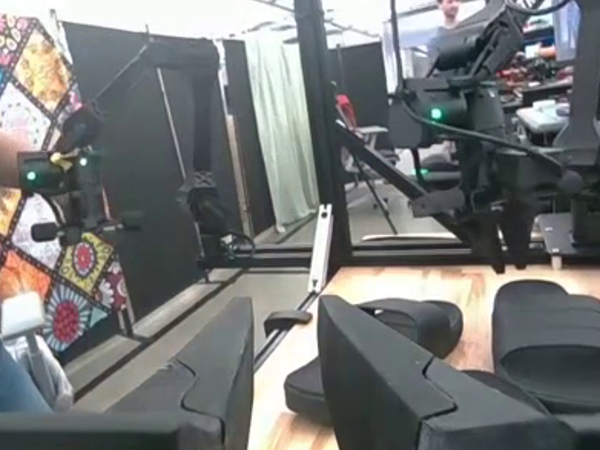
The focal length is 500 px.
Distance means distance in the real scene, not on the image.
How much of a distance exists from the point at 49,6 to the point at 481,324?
8.693 feet

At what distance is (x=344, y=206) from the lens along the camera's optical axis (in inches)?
32.93

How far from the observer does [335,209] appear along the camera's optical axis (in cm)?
82.4

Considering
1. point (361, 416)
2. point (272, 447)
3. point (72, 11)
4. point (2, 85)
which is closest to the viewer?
point (361, 416)

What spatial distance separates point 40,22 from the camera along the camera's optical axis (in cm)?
234.7

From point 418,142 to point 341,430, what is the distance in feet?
1.612

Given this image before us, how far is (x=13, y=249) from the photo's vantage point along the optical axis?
2175 mm

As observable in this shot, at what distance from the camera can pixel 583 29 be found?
65.9 cm

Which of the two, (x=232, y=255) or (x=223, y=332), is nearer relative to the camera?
(x=223, y=332)

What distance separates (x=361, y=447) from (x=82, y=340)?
111.02 inches

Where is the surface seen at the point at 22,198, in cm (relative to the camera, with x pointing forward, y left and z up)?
(223.2, 133.1, 12.6)

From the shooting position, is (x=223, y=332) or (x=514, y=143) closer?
(x=223, y=332)

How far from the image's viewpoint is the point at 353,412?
0.274ft

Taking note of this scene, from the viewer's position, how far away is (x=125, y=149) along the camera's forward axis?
2.926 meters

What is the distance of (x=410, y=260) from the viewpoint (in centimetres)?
81.8

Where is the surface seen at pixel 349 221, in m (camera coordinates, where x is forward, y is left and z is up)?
(0.847, -0.079, 0.005)

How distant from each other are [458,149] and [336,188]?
0.875 ft

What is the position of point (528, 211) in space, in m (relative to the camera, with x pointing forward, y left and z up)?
(0.577, -0.249, 0.015)

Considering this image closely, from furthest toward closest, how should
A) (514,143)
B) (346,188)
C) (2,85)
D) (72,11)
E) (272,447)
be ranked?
(72,11), (2,85), (346,188), (514,143), (272,447)

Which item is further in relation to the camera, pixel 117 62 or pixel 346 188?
pixel 117 62

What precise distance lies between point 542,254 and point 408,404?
0.756 meters

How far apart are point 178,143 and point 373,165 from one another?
2.841m

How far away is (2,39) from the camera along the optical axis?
2.134m
